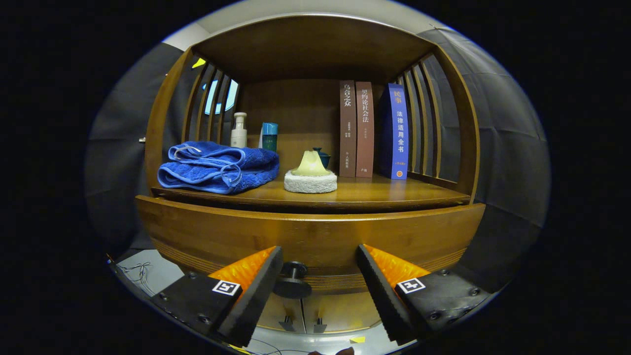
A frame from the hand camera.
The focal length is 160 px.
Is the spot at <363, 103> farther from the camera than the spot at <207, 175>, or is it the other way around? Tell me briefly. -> the spot at <363, 103>
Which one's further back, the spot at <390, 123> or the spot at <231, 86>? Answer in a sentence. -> That's the spot at <231, 86>.
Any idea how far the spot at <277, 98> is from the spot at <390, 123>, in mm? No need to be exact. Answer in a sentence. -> I'd say 373 mm.
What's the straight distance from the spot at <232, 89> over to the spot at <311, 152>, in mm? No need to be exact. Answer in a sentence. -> It's about 484 mm.
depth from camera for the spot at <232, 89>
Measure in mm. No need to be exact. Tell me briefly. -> Roughly 419 mm.
